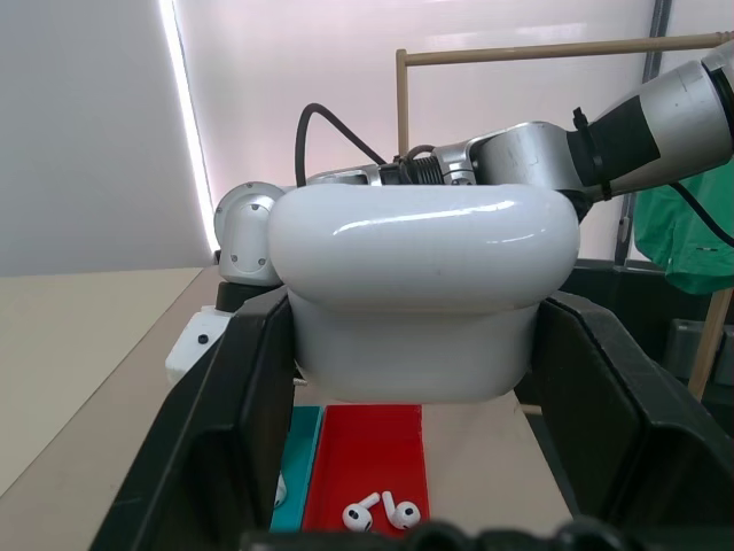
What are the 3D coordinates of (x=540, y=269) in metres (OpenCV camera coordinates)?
(0.028, -0.001, 0.073)

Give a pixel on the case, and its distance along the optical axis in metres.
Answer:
(419,293), 0.077 metres

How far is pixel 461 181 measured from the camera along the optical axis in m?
0.301

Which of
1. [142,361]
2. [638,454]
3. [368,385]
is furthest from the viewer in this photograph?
[142,361]

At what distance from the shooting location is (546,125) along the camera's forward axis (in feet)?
0.948

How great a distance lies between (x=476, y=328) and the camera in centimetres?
8.7

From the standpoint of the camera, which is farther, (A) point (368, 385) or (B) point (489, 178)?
(B) point (489, 178)

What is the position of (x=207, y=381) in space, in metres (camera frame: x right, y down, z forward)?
(-0.024, 0.016, 0.067)

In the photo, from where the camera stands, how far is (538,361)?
0.306ft

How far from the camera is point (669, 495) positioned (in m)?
0.062

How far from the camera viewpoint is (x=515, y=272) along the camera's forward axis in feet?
0.239

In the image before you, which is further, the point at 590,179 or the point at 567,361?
the point at 590,179

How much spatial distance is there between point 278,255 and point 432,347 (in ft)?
0.115

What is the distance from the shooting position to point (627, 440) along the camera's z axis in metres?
0.062

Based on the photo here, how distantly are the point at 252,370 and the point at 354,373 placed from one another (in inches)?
1.13

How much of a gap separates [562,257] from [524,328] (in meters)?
0.020

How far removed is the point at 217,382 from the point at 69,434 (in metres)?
0.399

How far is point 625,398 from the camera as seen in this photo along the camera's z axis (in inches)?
2.45
